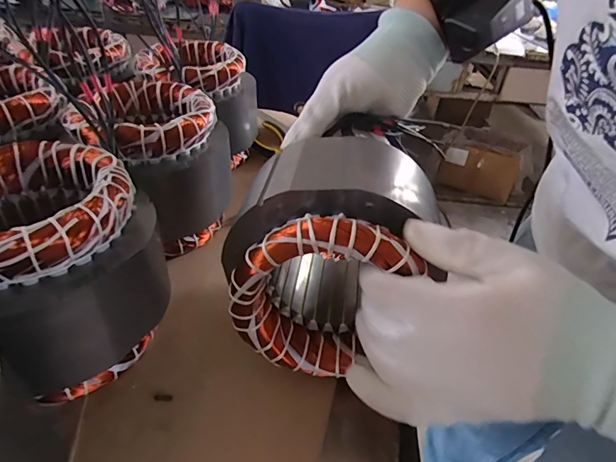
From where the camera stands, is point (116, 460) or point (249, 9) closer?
point (116, 460)

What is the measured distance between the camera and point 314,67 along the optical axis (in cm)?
113.8

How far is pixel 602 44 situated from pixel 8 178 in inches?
14.60

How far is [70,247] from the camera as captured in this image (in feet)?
0.72

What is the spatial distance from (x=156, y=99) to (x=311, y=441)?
358 millimetres

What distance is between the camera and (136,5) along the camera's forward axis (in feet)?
6.85

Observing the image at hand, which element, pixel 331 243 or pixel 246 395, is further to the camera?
pixel 246 395

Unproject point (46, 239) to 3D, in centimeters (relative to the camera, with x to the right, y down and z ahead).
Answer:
(-13.9, 0.4, 21.0)

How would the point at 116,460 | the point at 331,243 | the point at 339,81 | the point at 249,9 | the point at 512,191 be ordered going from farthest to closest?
the point at 512,191, the point at 249,9, the point at 339,81, the point at 116,460, the point at 331,243

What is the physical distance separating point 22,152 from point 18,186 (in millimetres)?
25

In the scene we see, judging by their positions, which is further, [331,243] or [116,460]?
[116,460]

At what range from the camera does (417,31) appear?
0.984 feet

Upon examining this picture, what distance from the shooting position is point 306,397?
0.28 metres

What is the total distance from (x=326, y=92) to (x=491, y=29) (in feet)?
0.41

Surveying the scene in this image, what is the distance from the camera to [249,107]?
53.7cm

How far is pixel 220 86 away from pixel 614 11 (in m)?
0.39

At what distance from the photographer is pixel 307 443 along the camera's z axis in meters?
0.26

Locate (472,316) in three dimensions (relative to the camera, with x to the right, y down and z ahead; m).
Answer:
(0.078, 0.040, 0.186)

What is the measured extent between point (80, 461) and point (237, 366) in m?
0.11

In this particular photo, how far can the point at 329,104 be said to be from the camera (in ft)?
0.96

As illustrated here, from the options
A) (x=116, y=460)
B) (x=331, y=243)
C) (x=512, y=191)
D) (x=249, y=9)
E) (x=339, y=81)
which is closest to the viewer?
(x=331, y=243)

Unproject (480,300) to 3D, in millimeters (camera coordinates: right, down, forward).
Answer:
(83, 34, 191)

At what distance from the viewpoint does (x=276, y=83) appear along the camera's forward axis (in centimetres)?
108.5
